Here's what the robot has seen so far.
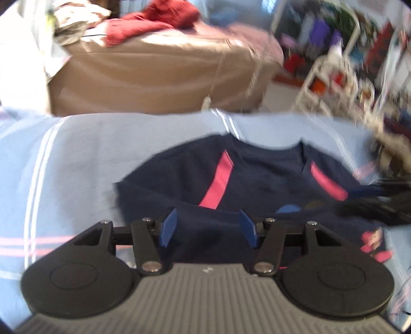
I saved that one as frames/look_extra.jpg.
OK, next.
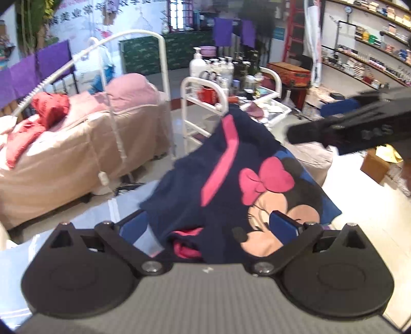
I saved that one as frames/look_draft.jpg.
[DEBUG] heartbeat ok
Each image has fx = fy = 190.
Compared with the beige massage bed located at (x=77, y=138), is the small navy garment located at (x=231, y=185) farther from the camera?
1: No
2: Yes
1
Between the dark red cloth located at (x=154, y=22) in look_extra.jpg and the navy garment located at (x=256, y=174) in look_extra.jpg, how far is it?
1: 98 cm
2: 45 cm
1
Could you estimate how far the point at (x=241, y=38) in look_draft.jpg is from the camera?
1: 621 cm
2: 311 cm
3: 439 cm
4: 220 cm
4
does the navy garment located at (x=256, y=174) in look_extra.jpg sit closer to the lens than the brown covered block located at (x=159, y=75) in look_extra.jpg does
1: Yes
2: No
1
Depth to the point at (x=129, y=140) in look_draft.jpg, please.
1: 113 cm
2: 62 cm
1
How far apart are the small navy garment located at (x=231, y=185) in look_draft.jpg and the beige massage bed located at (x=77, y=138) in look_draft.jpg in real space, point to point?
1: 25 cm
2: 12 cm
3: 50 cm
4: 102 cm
4
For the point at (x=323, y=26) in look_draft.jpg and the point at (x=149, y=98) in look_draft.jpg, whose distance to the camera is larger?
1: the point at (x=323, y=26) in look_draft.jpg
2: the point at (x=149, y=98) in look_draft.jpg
1
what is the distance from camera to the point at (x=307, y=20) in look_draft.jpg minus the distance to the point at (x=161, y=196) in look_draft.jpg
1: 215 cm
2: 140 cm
2
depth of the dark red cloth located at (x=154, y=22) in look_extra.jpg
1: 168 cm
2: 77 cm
2
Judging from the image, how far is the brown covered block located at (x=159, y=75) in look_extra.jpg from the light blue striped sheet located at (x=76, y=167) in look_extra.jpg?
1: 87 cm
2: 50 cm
1
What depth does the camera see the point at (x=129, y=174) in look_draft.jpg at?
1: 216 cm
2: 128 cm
2
